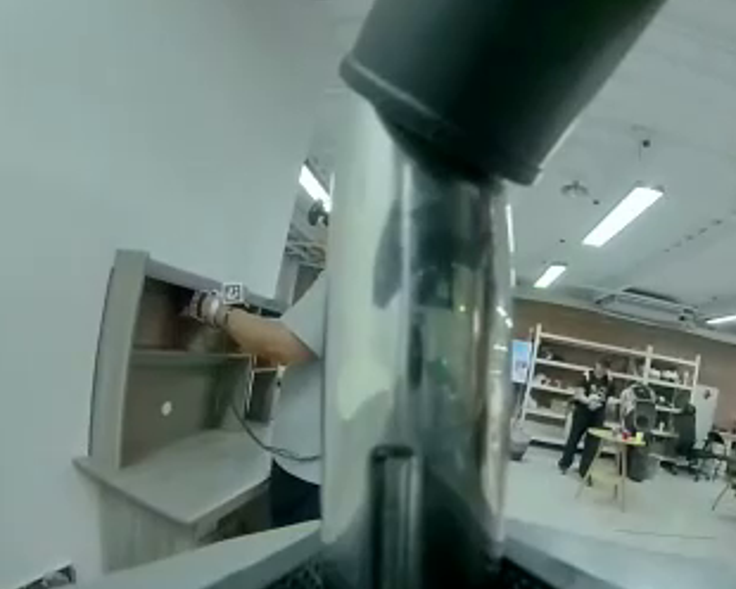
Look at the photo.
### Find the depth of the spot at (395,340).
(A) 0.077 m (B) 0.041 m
A

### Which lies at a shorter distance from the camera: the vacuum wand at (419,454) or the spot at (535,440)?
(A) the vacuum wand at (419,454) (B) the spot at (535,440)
A

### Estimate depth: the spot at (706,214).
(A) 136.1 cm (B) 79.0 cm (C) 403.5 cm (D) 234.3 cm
D

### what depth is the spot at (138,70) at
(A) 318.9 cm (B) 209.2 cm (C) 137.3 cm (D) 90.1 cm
D

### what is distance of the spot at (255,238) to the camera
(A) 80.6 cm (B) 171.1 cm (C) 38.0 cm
B

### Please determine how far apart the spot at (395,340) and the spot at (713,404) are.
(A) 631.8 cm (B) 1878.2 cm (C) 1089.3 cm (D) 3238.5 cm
A

